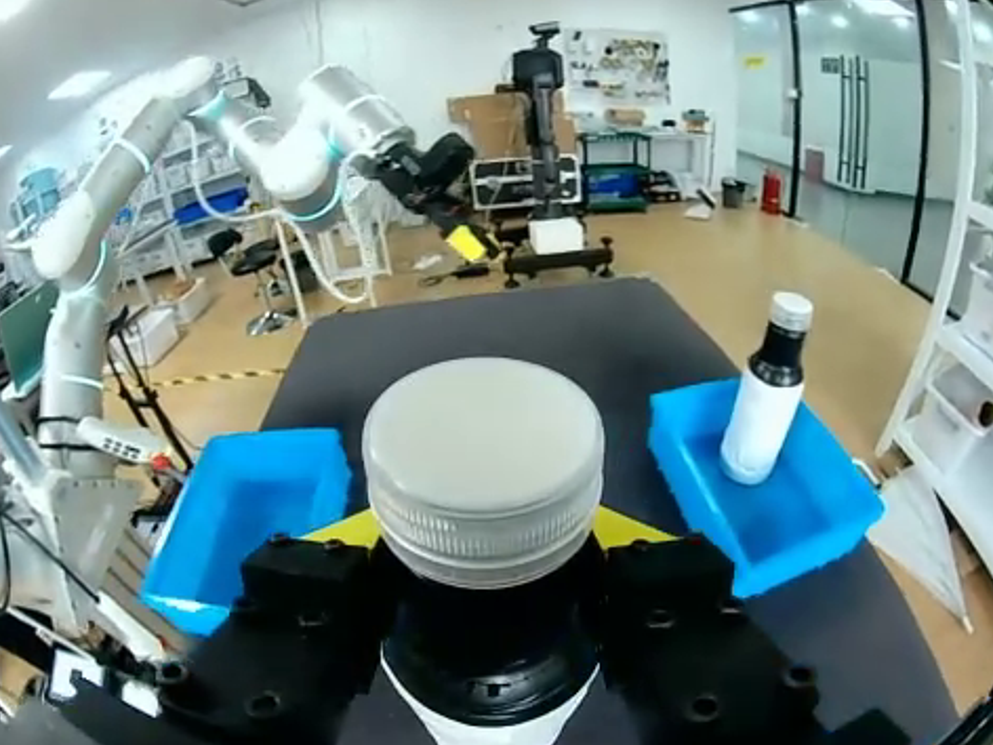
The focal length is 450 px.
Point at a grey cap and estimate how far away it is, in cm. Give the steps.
Position in the image: (482, 445)
Opposite edges: (367, 473), (600, 473)
Apparent size = 600 - 367 = 233 px
True size ≈ 4.1 cm
Distance from the camera = focal length · true size / apparent size = 450 · 4.1 / 233 = 7.9 cm
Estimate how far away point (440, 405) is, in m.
0.083
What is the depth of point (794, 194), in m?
3.473
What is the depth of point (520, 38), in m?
3.513
